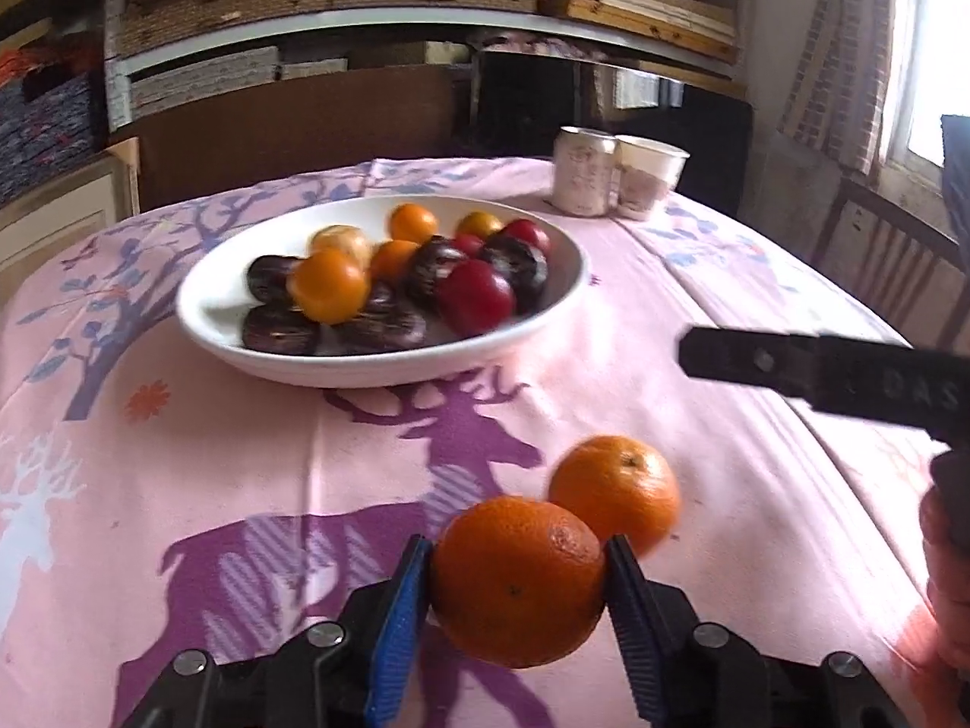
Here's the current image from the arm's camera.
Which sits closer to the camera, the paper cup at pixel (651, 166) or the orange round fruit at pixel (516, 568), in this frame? the orange round fruit
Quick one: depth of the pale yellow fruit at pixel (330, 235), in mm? 267 millimetres
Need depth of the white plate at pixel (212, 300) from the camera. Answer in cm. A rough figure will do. 24 centimetres
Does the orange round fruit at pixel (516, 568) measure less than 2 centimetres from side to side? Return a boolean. false
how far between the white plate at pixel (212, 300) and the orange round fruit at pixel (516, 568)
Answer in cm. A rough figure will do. 26 centimetres
